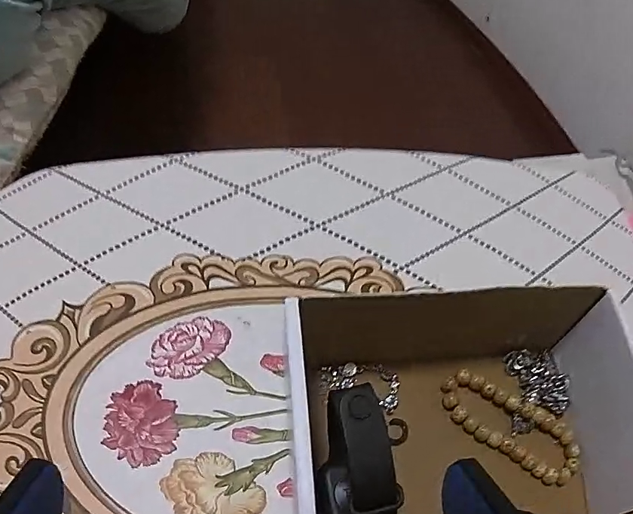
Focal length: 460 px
distance from camera to the point at (589,121)?
Options: 18.6 inches | 39.7 inches | 8.8 inches | 84.5 inches
39.7 inches

distance from camera to the point at (498,409)?
Options: 9.7 inches | 2.3 inches | 1.1 inches | 4.7 inches
9.7 inches

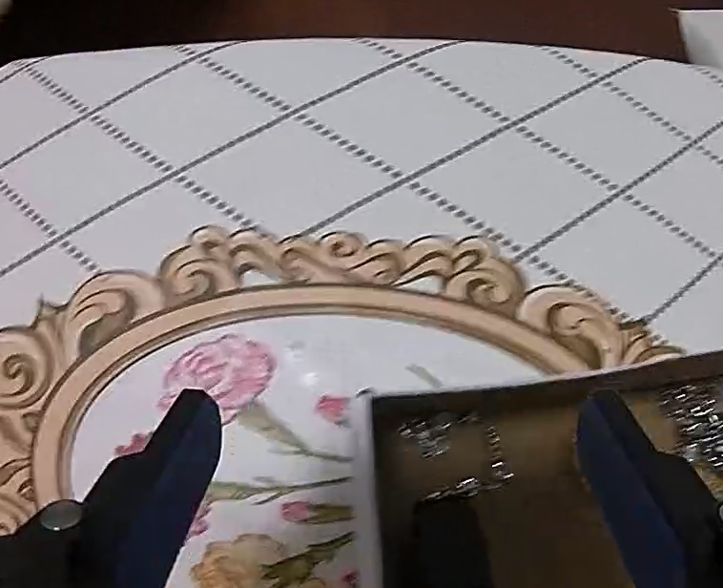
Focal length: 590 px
distance from camera to the point at (720,131)?
Options: 5.2 inches | 11.1 inches
11.1 inches

distance from camera to the point at (413,174)?
Options: 5.3 inches | 10.5 inches
10.5 inches

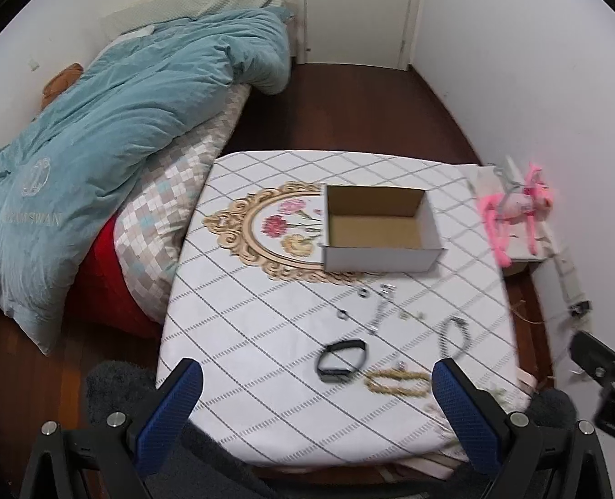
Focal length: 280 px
distance from camera to the point at (416,274)?
Options: 4.2 inches | 8.4 inches | 17.0 inches | 2.1 inches
17.0 inches

distance from camera to the point at (293,71)?
Options: 220.7 inches | 129.9 inches | 76.4 inches | 45.0 inches
76.4 inches

